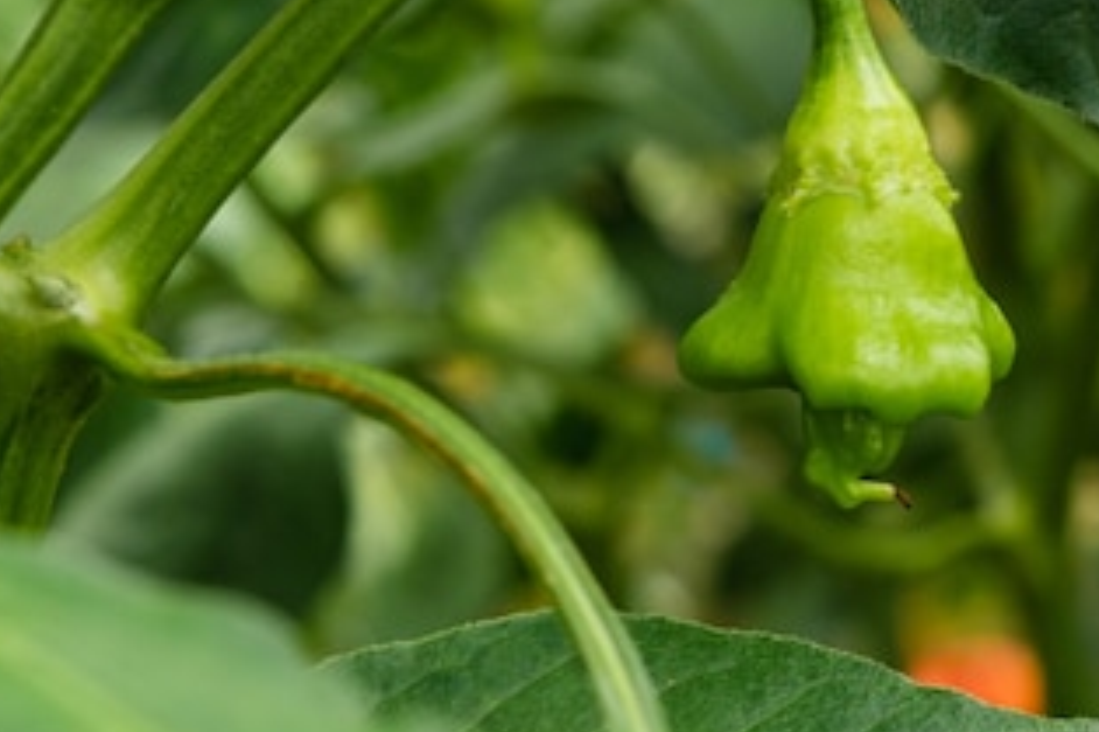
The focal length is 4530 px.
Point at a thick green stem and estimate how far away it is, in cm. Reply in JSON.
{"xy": [558, 572], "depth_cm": 37.1}
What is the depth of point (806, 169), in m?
0.405
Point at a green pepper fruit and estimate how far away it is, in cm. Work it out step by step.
Pixel: (855, 285)
Endpoints: (855, 47), (855, 506)
Size in pixels = 506 − 47 = 459 px
Real size ≈ 4.1 cm
Depth = focal length × real size ÷ size in pixels = 4530 × 4.1 ÷ 459 = 40.5 cm
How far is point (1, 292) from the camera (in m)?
0.382
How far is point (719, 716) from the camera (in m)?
0.400
